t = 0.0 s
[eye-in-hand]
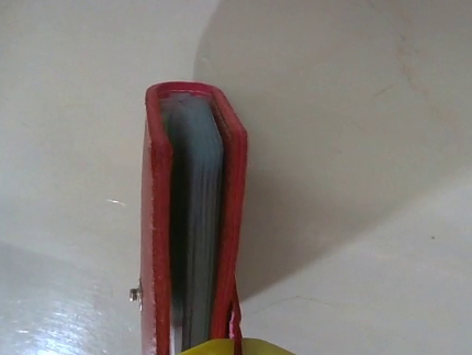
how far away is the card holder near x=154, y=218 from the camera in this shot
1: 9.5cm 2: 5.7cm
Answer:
1
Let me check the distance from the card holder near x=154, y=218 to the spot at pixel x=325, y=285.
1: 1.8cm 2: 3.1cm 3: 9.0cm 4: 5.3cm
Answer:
3
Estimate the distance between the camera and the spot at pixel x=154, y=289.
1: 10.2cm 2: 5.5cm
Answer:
1
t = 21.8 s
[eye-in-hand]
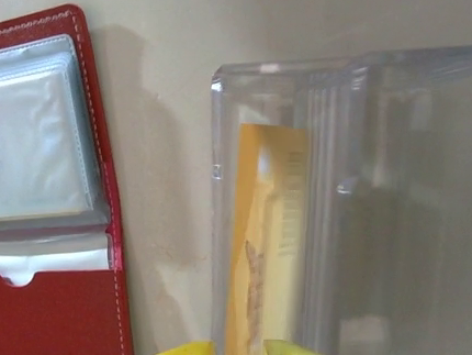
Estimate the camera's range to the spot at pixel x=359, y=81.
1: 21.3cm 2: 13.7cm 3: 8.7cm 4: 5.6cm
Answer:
2
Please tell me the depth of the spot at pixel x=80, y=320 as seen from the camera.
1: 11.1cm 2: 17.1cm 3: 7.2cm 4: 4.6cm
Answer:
2
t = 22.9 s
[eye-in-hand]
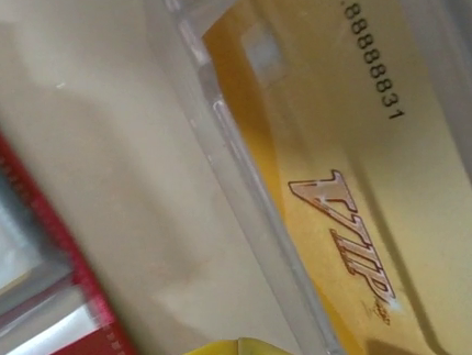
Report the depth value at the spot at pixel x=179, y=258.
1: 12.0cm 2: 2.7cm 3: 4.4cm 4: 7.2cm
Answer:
1
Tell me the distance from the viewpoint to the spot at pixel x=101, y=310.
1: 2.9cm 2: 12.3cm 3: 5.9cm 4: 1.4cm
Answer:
2
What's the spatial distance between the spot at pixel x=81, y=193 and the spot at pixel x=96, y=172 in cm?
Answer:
0.8cm
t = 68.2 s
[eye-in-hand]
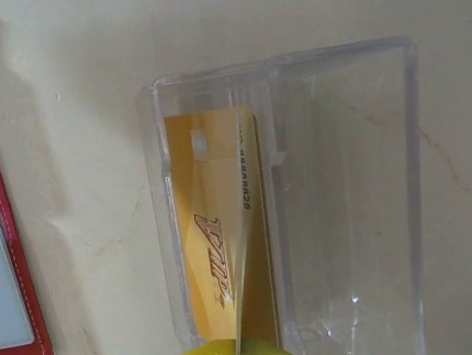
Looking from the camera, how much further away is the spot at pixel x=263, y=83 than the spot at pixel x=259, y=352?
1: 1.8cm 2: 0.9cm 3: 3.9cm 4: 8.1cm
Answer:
4
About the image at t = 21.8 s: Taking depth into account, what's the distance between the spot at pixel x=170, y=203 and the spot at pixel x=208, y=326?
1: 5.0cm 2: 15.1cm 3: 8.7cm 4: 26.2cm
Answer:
1
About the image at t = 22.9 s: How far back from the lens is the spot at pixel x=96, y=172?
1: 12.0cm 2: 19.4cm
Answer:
1
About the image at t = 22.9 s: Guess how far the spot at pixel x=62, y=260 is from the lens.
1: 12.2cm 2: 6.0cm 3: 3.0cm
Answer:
1
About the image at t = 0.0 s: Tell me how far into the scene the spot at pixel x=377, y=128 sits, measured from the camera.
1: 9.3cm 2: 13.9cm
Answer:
2
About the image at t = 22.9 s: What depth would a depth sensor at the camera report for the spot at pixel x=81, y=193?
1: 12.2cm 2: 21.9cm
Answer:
1
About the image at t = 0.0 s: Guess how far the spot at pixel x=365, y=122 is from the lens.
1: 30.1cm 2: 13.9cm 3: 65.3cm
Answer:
2
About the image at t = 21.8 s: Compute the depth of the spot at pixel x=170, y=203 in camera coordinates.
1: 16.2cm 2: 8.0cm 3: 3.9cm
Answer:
1
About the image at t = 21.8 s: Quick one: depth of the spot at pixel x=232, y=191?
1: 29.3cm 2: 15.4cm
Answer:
2
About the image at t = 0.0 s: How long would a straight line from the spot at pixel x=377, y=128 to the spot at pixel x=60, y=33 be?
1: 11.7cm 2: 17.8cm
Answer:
1
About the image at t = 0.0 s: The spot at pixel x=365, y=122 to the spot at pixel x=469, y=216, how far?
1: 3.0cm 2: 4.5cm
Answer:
2
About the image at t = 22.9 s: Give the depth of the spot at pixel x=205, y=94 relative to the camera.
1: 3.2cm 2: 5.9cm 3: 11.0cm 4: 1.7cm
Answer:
3
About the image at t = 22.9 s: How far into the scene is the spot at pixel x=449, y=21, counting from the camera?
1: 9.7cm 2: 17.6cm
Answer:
1
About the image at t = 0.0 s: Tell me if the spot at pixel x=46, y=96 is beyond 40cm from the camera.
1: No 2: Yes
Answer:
1
